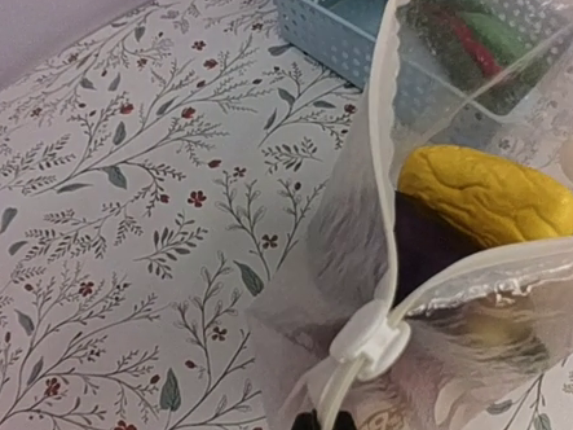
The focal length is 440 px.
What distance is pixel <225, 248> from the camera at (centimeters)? 36.6 centimeters from the camera.
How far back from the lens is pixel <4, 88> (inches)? I'd estimate 19.9 inches.
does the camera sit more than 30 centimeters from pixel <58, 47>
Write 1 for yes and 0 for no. 1
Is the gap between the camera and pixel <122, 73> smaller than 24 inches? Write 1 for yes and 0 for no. 1
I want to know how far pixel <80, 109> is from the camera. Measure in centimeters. Roughly 45.8 centimeters from the viewpoint.
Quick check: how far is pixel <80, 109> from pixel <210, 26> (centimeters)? It's about 18.6 centimeters.
